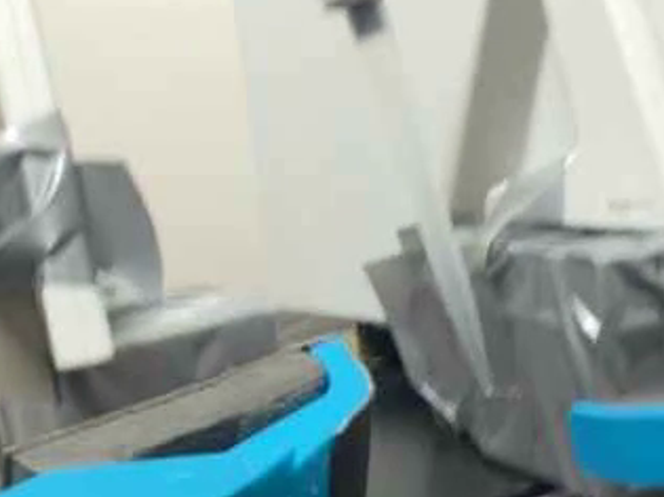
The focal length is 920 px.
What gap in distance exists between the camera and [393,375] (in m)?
0.672

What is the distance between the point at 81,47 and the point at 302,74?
390 millimetres

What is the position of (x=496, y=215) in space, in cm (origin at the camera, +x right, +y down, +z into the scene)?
(8.8, -1.8, 50.9)

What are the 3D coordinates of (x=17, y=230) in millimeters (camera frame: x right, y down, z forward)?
(-111, -6, 316)

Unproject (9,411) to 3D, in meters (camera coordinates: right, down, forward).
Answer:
(-0.120, 0.061, 0.335)

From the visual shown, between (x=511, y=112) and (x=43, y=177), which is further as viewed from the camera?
(x=511, y=112)

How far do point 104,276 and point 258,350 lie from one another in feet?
0.234

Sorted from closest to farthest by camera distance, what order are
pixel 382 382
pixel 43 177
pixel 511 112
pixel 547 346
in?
pixel 43 177 → pixel 547 346 → pixel 511 112 → pixel 382 382

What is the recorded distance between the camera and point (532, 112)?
530mm

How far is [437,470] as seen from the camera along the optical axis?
485 millimetres

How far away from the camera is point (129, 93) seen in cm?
98.6

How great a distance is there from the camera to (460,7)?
560mm

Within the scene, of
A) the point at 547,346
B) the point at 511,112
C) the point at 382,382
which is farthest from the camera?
the point at 382,382

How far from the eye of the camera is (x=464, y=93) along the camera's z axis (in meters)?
0.564

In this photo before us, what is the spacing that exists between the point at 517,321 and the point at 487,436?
7.0 centimetres

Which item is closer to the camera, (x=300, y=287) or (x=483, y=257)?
(x=483, y=257)

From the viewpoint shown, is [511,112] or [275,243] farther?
[275,243]

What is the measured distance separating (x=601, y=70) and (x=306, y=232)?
29.5 centimetres

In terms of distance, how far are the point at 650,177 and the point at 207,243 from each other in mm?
653

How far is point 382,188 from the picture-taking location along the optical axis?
625mm

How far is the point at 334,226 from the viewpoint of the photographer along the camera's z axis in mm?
667

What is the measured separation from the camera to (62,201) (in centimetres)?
31.8

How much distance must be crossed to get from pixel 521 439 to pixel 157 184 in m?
0.633
